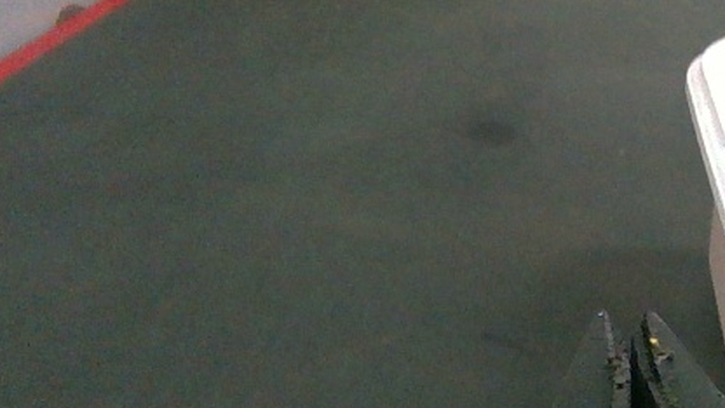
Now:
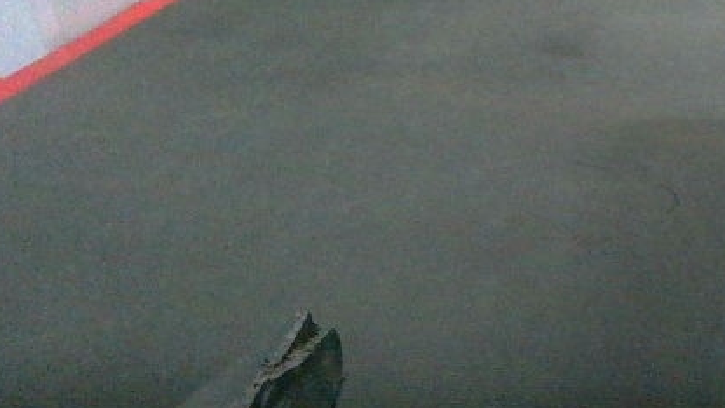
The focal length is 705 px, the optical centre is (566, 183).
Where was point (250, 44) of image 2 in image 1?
[108, 130]
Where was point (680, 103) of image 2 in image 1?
[626, 221]
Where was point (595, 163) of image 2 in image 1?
[506, 336]
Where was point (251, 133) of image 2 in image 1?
[68, 290]
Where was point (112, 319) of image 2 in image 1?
out of view
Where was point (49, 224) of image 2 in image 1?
out of view
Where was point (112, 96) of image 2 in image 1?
out of view
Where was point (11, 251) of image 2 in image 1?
out of view
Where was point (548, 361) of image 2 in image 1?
out of view
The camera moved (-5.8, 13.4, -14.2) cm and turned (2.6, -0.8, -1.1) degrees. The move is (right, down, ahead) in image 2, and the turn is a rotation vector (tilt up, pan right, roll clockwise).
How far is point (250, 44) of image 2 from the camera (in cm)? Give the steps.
In image 1: (108, 130)
Lens distortion: small
Corrected for the turn = (108, 130) rotated by (-2.6, 0.8, 1.1) degrees = (124, 154)
Parallax in x = 124 - 250 = -126 px
Pixels from centre = 124 - 566 = -442 px
Depth = (focal length * move right - pixels from centre * move ahead) / parallax = (705 * (-5.8) - (-442) * (-14.2)) / (-126) = (-4089 - 6276.4) / (-126) = -10365.4 / (-126) = 82.3 cm
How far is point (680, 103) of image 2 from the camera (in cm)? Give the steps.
In image 1: (626, 221)
Lens distortion: small
Corrected for the turn = (626, 221) rotated by (-2.6, 0.8, 1.1) degrees = (635, 255)
Parallax in y = 255 - 103 = 152 px
Pixels from centre = 255 - 183 = 72 px
Depth = (focal length * move down - pixels from centre * move ahead) / parallax = (705 * 13.4 - 72 * (-14.2)) / 152 = (9447 - (-1022.4)) / 152 = 10469.4 / 152 = 68.9 cm
